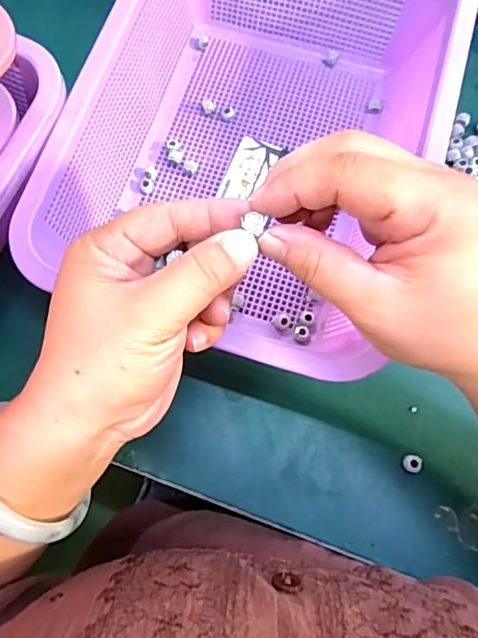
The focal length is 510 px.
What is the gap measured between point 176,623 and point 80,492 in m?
0.072

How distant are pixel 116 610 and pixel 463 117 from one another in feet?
1.294

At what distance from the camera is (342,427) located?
1.106ft

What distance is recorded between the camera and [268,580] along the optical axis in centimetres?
21.2

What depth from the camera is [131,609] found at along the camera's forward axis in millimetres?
188

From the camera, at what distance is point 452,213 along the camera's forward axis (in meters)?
0.173

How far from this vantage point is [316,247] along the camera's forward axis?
19.7 centimetres

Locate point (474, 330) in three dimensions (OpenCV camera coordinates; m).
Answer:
(0.084, 0.004, 0.187)

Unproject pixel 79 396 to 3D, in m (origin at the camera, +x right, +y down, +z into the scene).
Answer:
(-0.060, 0.029, 0.187)

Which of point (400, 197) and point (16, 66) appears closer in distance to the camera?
point (400, 197)

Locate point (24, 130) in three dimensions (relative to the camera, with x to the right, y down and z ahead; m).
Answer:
(-0.124, -0.109, 0.280)

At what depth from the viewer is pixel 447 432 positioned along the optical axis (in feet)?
1.105

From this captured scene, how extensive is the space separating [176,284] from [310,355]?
10.4cm

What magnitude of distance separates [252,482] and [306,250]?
0.594 feet

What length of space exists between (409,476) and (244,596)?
16.9 cm

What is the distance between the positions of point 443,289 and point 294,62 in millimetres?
299

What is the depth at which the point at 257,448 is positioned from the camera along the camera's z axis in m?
0.329

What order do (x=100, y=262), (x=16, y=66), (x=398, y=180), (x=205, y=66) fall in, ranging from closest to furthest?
(x=398, y=180), (x=100, y=262), (x=16, y=66), (x=205, y=66)

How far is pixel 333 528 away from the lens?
321 millimetres

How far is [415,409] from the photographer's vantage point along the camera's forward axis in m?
0.340

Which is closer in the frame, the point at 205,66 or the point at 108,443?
the point at 108,443

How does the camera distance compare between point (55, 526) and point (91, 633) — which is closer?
point (91, 633)

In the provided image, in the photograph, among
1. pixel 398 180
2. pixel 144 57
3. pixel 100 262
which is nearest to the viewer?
pixel 398 180
